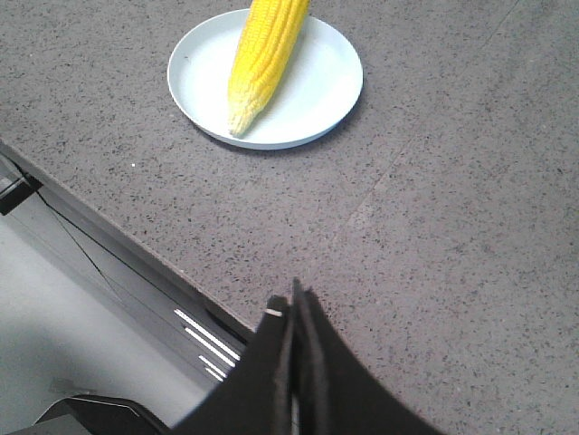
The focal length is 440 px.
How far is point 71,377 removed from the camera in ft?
3.488

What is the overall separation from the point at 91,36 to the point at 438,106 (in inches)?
14.16

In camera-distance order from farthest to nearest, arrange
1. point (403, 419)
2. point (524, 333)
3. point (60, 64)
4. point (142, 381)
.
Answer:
point (142, 381)
point (60, 64)
point (524, 333)
point (403, 419)

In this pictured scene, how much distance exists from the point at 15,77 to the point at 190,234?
0.248m

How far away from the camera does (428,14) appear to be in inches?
20.09

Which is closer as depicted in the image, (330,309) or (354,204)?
(330,309)

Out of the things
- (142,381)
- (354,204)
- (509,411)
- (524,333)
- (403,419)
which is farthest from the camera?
(142,381)

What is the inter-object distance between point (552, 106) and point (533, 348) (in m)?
0.251

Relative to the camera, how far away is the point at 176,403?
1.053m

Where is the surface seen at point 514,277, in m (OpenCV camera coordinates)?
(0.173, 0.054, 0.341)

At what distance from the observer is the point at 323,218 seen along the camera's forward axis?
0.363 metres

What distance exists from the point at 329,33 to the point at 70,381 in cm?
100.6

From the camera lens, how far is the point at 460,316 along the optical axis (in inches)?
12.74

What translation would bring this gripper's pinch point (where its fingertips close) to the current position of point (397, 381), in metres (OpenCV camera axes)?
(0.071, 0.084, 0.182)

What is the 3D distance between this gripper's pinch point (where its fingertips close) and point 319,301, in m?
0.213

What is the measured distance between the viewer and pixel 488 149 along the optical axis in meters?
0.408

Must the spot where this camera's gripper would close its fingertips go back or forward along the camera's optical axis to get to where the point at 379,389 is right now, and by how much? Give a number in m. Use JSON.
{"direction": "back", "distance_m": 0.043}

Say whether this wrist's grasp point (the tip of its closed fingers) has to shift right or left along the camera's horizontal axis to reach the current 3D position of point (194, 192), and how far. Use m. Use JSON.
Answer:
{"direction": "left", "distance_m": 0.080}

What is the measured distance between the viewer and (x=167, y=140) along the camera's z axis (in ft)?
1.311

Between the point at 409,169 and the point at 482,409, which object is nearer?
the point at 482,409

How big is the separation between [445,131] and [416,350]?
209 millimetres

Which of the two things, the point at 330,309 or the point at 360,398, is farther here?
the point at 330,309

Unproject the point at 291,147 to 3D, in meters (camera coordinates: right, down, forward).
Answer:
(0.005, -0.054, 0.400)

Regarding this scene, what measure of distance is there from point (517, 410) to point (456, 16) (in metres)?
0.414

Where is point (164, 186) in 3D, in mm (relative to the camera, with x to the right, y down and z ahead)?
(-103, -17, 374)

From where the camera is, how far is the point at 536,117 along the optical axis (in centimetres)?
43.2

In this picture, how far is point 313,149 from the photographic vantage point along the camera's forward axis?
1.315ft
